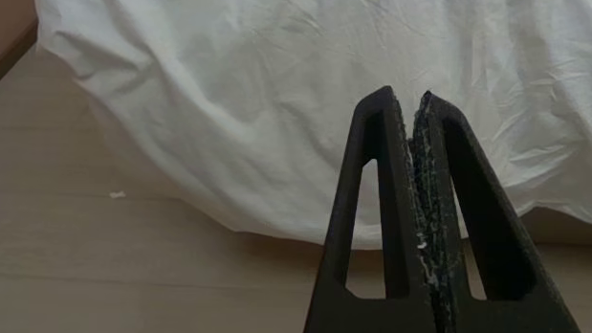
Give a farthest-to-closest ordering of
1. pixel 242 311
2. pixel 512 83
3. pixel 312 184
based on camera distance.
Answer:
pixel 242 311, pixel 312 184, pixel 512 83

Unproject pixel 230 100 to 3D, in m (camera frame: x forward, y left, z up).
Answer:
(0.772, 0.079, 0.081)

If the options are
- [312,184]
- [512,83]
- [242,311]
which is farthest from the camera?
[242,311]

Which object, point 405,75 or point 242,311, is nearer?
point 405,75

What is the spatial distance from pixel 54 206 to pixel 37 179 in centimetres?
10.0

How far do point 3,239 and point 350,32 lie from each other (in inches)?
31.17

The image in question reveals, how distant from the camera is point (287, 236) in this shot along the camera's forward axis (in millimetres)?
852

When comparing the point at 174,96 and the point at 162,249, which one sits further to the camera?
the point at 162,249

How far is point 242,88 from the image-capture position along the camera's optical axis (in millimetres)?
766

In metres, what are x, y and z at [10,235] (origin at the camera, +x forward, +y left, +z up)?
(1.182, 0.507, -0.122)

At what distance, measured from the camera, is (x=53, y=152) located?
135.4 centimetres

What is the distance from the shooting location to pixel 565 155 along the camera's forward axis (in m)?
0.72

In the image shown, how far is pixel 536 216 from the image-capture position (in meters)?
0.97

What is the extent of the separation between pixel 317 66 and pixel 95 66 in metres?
0.27

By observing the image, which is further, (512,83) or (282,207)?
(282,207)

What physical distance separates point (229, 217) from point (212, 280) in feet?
0.72

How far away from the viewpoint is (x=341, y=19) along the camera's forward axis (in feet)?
2.36

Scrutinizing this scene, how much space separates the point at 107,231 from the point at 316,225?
49.4 cm

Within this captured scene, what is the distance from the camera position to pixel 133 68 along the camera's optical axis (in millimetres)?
771

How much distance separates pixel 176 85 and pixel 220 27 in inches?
3.45

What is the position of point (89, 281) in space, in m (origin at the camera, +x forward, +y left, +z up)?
(1.080, 0.338, -0.189)

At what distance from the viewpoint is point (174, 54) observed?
0.76 metres

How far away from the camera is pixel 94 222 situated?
3.886 feet
